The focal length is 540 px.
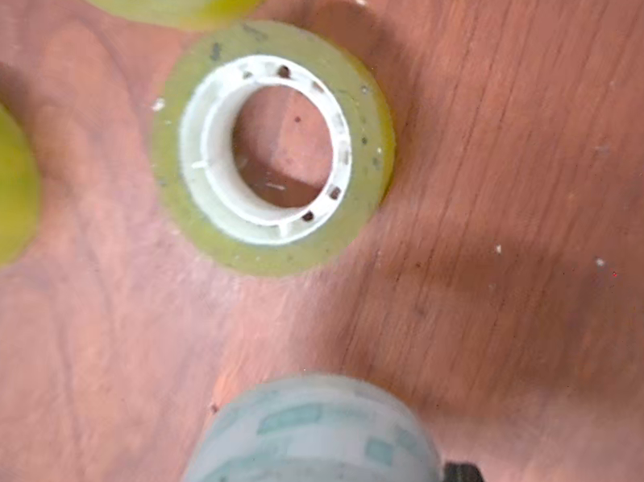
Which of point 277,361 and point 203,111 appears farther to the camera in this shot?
point 277,361

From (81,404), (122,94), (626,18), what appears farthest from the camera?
(81,404)

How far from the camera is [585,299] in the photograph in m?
0.115

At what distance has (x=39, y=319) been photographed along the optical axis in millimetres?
152

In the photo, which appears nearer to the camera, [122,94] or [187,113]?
[187,113]

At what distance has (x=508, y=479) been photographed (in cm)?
12.8

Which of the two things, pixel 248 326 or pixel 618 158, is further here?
pixel 248 326

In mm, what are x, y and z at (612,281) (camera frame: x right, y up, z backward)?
(65, -8, -112)

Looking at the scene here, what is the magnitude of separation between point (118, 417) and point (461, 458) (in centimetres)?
8.7

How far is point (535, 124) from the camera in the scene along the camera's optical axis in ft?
0.359

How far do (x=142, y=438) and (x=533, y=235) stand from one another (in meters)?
0.110

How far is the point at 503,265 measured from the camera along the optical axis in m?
0.118

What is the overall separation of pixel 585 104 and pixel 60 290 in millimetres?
132

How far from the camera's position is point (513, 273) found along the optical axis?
0.118 m

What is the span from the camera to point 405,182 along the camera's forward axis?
120 mm

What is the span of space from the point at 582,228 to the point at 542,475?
57mm

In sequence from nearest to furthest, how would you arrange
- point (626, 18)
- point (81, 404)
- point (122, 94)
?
point (626, 18) → point (122, 94) → point (81, 404)

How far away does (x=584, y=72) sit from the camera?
10.4 centimetres

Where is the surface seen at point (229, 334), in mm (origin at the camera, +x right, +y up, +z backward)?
(-21, -20, -139)

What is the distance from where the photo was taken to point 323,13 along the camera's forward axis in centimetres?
11.6

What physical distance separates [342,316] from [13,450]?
9.7 cm

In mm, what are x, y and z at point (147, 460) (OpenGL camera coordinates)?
(-43, -52, -154)
